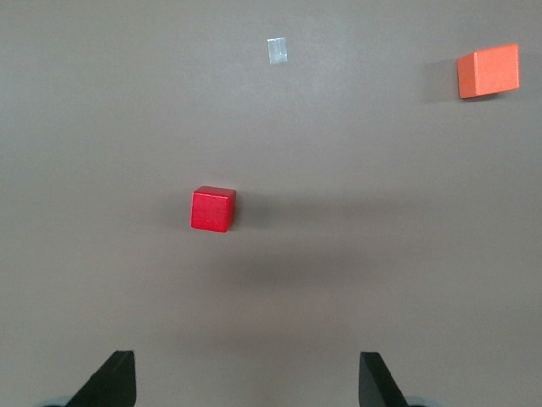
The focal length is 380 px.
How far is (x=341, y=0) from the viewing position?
1.568ft

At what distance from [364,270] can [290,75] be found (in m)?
0.288

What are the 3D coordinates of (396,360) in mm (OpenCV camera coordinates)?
(192, 239, 570)

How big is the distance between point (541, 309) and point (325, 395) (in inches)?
13.57

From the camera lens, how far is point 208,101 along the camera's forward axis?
1.681ft

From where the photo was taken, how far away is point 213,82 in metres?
0.507

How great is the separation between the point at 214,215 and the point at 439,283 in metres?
0.333

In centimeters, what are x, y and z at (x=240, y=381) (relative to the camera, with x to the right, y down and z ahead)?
(-4.8, 28.3, 59.4)

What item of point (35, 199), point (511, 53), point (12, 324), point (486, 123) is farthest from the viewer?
point (12, 324)

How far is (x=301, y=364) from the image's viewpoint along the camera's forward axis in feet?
1.907

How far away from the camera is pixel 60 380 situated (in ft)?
2.016

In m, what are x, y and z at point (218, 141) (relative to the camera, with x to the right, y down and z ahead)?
(-0.071, -0.084, 0.522)

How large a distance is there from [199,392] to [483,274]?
0.471 m

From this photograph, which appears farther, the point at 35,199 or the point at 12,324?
the point at 12,324

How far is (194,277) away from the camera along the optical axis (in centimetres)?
56.4

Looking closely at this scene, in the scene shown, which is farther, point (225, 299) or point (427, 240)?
point (225, 299)

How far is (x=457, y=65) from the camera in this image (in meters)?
0.483

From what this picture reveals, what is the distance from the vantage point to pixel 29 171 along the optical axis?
54.6cm

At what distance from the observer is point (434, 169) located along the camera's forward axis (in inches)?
20.13

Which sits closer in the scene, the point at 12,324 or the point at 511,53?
the point at 511,53

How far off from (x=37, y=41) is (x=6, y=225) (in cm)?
26.6

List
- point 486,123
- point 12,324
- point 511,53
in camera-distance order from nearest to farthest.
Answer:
point 511,53
point 486,123
point 12,324

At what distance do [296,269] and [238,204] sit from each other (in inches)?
4.97
